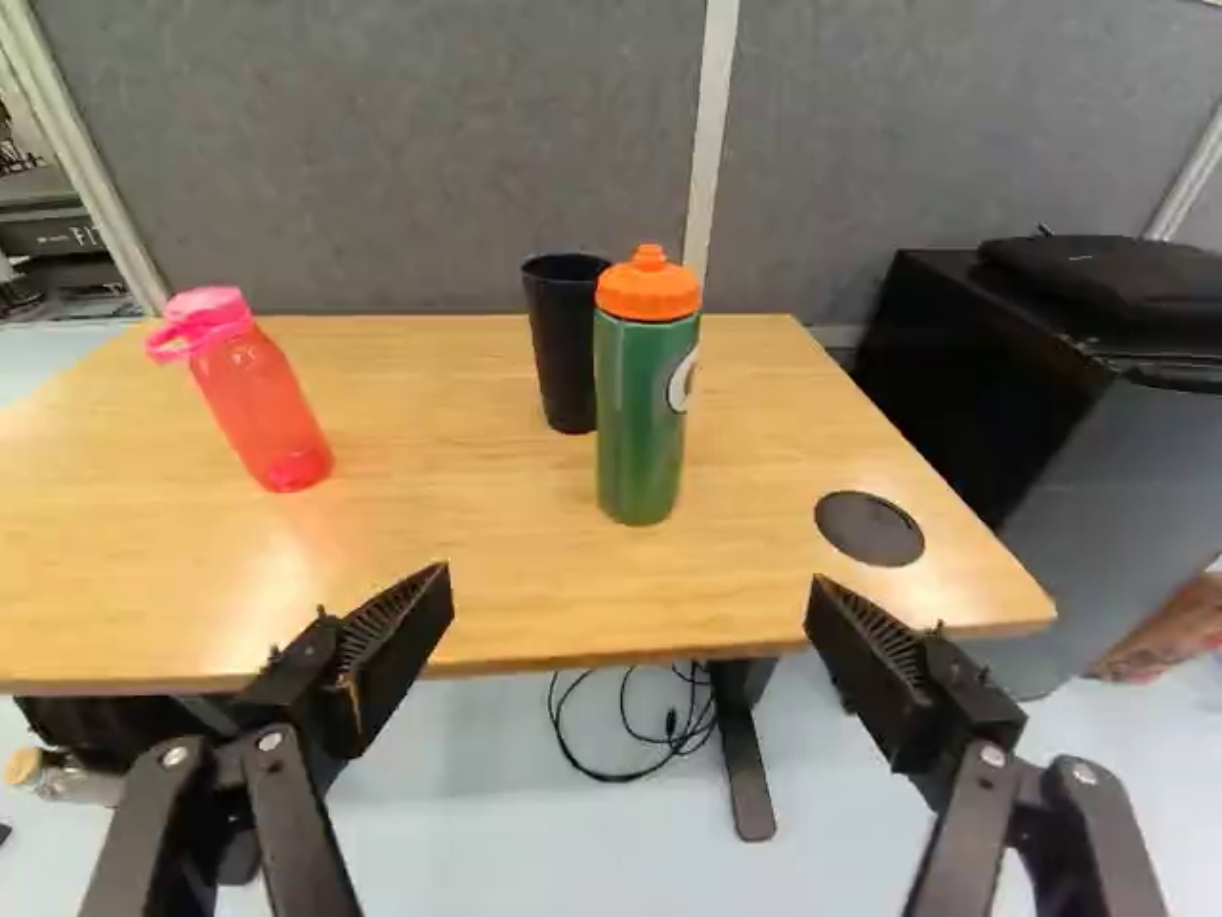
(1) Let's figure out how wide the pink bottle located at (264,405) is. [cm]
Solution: About 7.1 centimeters
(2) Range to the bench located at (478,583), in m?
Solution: About 0.345 meters
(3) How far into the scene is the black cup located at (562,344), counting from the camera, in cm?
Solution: About 42.5 centimeters
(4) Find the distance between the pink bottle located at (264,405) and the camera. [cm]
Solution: About 36.1 centimeters
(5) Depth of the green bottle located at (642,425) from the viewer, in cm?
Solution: About 32.8 centimeters
